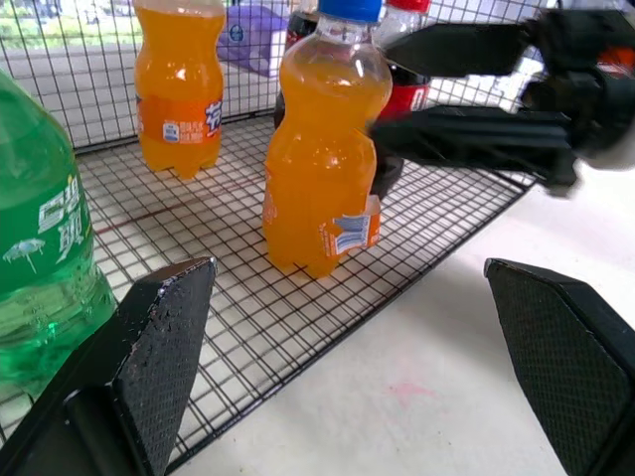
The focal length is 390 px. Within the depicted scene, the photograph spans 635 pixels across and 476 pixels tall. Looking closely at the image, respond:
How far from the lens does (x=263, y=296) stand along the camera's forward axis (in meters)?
0.23

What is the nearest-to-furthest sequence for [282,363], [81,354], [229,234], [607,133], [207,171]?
[81,354] → [607,133] → [282,363] → [229,234] → [207,171]

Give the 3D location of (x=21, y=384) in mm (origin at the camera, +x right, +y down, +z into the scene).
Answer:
(-124, 62, 162)

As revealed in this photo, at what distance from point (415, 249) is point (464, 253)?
0.04 metres

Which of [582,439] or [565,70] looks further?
[565,70]

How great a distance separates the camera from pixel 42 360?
6.22 inches

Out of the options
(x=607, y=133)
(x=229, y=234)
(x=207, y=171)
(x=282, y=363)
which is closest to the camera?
(x=607, y=133)

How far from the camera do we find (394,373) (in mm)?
204

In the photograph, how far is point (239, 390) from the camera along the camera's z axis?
185mm

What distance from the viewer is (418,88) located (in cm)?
27.2

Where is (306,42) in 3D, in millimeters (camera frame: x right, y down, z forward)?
(-5, -93, 185)

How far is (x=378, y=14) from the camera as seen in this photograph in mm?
174

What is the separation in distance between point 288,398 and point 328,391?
0.066 ft

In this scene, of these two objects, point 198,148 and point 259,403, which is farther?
point 198,148

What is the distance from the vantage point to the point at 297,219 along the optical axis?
0.724ft

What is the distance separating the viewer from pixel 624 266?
12.29 inches

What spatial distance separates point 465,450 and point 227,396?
112 millimetres

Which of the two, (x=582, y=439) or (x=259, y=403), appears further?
(x=259, y=403)

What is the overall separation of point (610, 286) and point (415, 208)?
157 mm

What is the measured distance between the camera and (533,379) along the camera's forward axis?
0.08 m

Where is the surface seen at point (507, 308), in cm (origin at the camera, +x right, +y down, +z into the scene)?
(4.6, 1.7, 9.4)

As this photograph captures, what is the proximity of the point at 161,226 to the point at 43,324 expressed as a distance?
0.414 ft

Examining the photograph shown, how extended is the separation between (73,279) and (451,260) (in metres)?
0.24
